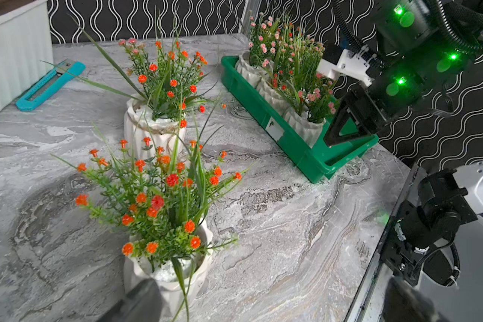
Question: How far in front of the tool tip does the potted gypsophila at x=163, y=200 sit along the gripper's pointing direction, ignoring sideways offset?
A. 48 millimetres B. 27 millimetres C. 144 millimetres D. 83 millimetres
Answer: D. 83 millimetres

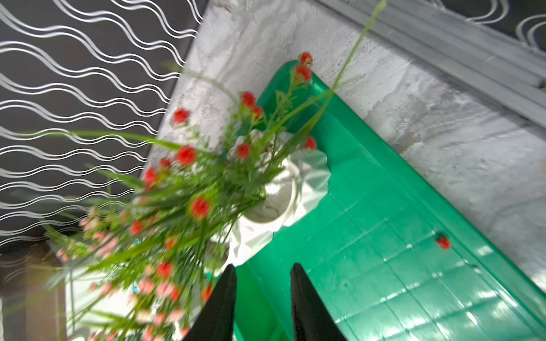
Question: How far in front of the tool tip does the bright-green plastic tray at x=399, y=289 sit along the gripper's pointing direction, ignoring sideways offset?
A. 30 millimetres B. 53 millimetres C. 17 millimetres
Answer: B. 53 millimetres

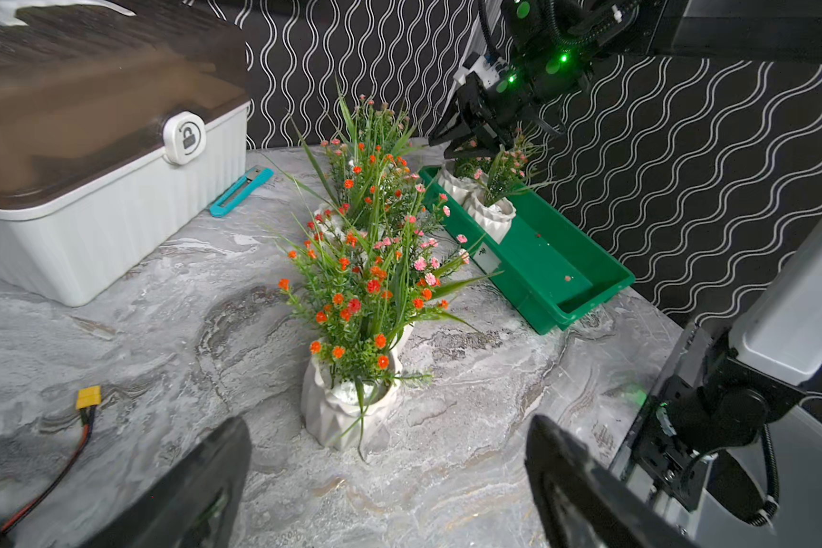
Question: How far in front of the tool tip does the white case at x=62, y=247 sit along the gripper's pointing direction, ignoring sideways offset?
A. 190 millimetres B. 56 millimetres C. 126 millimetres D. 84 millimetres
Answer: A. 190 millimetres

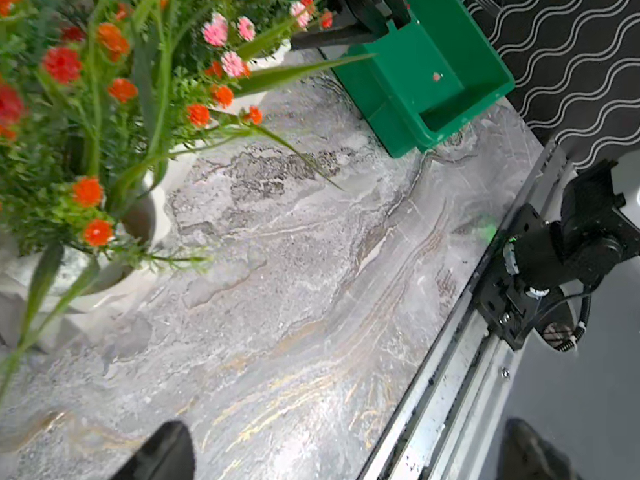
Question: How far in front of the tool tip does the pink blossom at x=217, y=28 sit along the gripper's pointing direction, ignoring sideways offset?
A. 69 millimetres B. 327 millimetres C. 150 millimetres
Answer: C. 150 millimetres

